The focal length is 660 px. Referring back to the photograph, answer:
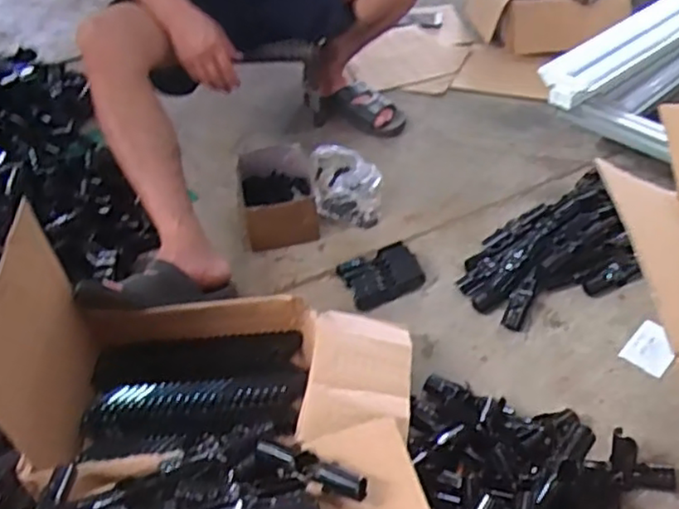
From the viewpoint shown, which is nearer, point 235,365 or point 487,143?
point 235,365

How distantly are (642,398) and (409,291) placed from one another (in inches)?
15.60

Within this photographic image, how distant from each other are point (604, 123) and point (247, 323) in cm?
78.6

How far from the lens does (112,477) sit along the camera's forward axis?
74.9cm

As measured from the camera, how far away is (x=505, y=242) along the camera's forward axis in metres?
1.144

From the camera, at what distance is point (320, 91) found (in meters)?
1.497

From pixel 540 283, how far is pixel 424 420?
1.062ft

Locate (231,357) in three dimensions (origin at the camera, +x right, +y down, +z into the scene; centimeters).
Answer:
(-16.2, 15.6, 101.4)

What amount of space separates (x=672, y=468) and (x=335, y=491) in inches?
17.68

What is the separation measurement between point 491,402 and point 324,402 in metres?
0.245

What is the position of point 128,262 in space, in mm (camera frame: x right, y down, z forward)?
(-374, 14, 1202)

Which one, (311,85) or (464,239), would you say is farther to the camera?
(311,85)

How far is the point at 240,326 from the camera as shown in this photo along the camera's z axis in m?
1.013

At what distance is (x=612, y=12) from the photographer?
1.649 m

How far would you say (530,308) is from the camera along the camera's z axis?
1.069 metres

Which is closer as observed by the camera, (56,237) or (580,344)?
(580,344)

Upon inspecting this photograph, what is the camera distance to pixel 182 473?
742mm

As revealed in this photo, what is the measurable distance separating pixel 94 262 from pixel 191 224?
0.617 feet

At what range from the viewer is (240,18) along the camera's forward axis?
1422 mm

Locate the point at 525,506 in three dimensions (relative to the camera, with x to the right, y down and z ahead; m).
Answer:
(0.207, 0.281, 0.729)

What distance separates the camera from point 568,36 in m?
1.649

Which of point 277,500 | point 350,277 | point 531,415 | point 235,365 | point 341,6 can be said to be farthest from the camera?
point 341,6

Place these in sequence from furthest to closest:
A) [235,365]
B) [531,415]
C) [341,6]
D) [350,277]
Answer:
[341,6]
[350,277]
[235,365]
[531,415]
